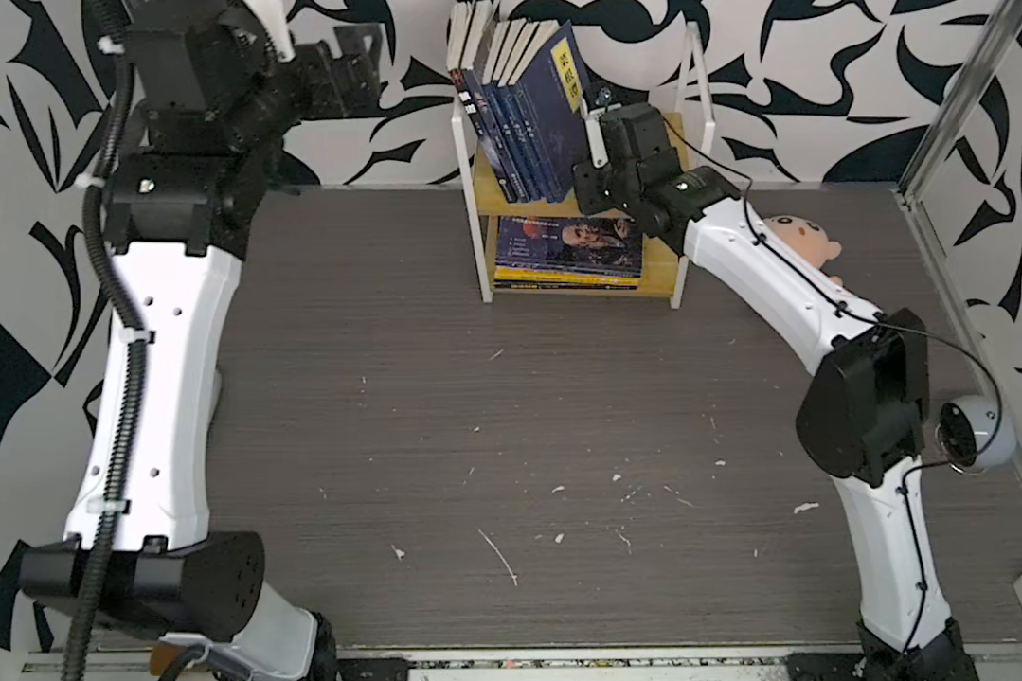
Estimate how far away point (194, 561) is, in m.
0.41
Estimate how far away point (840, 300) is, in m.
0.59
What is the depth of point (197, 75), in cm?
45.5
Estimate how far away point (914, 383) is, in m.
0.58
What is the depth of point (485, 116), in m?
0.83
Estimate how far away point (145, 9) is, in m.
0.47
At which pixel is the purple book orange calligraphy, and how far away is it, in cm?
(471, 84), 80.4 cm
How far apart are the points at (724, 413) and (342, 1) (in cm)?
78.4
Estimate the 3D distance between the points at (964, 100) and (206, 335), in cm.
113.9
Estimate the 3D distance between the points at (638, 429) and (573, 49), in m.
0.50
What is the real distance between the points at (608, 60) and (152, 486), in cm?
87.3
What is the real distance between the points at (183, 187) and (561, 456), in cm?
62.1
